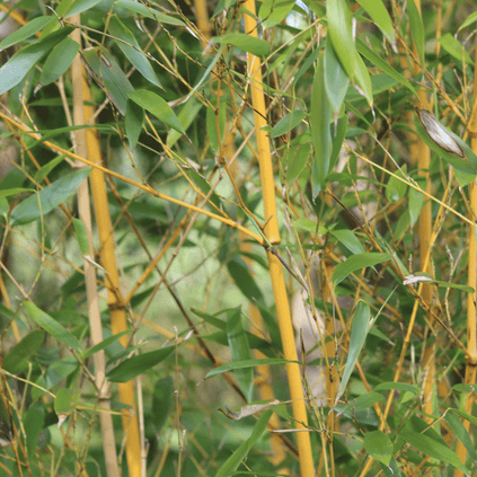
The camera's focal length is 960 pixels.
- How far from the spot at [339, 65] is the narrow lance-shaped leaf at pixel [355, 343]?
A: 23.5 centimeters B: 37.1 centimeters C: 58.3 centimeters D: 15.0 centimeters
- A
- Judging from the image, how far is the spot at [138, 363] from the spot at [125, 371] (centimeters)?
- 1.4 centimeters.
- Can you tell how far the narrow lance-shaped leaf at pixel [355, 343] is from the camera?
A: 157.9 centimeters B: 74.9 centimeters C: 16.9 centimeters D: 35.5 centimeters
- B
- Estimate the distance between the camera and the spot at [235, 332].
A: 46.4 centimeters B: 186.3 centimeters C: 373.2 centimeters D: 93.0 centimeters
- D
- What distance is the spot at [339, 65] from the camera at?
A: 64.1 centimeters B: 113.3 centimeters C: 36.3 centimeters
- A
